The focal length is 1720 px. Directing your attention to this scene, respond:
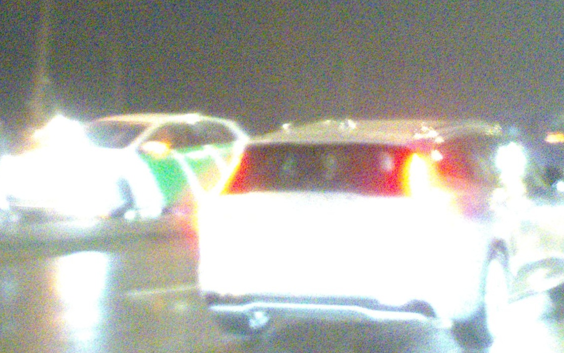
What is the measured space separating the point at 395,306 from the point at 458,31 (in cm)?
6868

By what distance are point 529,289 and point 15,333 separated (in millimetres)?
3433

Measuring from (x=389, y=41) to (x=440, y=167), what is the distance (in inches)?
1989

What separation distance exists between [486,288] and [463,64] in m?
66.5

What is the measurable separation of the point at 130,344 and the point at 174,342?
2.69 ft

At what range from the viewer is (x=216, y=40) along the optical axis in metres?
52.9

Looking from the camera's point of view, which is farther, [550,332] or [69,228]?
[69,228]

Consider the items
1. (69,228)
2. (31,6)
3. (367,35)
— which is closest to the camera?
(69,228)

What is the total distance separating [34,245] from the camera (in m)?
17.7

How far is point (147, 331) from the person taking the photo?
1173 cm

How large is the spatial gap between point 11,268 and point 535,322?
5.63 meters

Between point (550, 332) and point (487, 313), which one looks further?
point (550, 332)

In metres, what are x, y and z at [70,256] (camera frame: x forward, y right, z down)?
(17.25, -2.12, 0.79)

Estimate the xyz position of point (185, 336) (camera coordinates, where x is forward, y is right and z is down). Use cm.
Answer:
(1034, -58, 95)

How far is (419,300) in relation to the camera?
973 centimetres

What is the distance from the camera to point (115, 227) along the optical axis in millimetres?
19284

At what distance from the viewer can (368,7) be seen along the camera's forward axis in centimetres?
5985

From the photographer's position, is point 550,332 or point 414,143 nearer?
point 414,143

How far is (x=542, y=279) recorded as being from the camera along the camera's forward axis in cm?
1159

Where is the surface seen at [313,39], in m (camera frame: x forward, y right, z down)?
(61.69, 1.13, -4.85)

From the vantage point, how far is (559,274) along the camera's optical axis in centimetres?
1203

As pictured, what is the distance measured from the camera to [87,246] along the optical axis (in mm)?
18215

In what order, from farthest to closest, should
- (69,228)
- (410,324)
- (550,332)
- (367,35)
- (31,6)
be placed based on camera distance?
(367,35)
(31,6)
(69,228)
(550,332)
(410,324)
